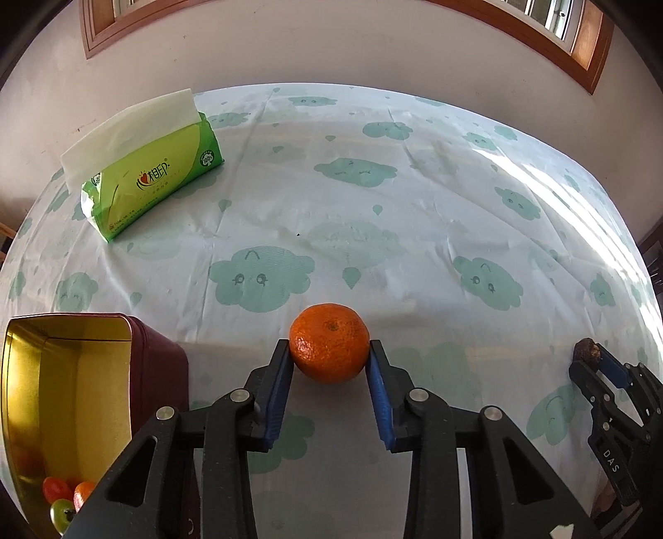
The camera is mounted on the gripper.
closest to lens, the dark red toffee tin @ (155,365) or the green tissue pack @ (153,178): The dark red toffee tin.
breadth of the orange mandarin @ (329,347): 3.4 cm.
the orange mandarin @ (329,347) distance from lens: 10.0 cm.
